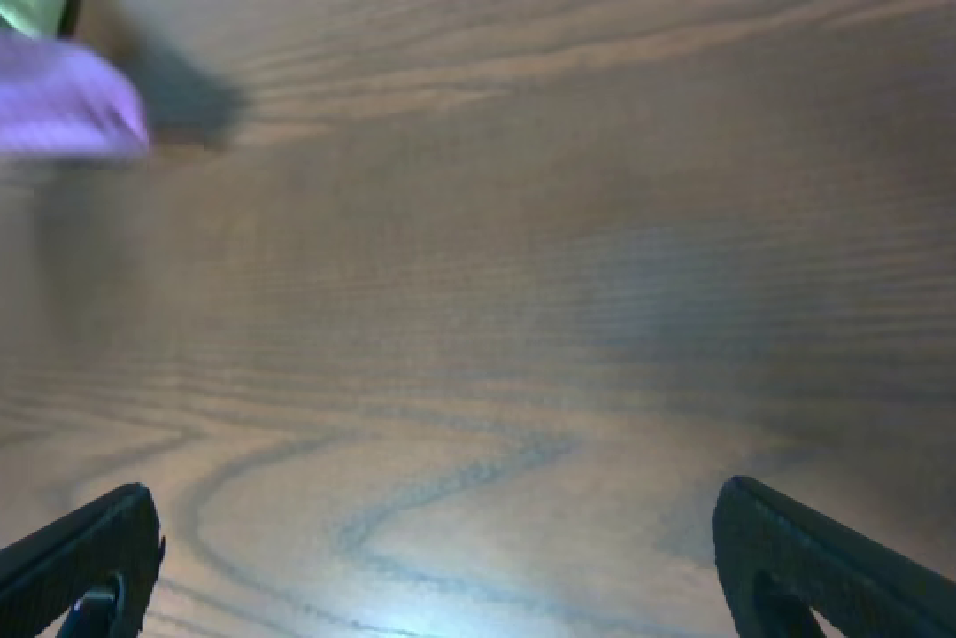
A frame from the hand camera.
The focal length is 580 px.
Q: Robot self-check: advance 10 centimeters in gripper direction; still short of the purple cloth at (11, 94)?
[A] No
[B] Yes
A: [B] Yes
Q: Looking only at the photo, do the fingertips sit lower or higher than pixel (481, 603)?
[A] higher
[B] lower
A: [A] higher
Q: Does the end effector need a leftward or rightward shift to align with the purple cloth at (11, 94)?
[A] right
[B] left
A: [B] left
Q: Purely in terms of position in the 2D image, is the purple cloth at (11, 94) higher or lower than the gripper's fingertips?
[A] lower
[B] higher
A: [B] higher
